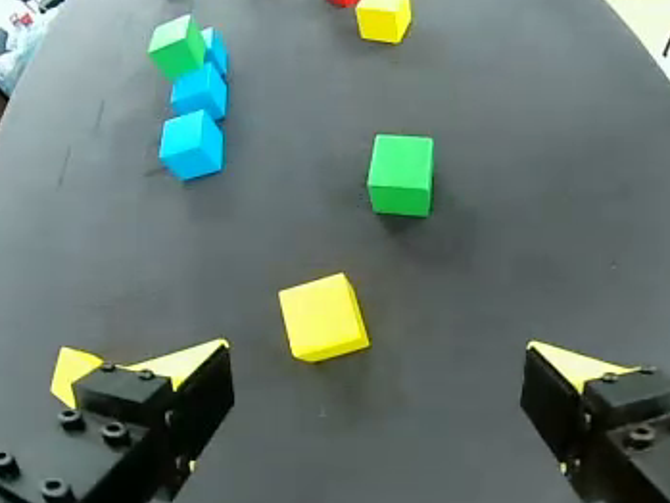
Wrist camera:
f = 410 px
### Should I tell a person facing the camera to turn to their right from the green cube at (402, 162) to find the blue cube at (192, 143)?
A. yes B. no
A

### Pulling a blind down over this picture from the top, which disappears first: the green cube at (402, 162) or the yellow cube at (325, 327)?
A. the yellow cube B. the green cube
B

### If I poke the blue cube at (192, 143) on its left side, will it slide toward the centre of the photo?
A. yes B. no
A

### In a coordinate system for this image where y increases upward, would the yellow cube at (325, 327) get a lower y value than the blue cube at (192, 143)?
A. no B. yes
B

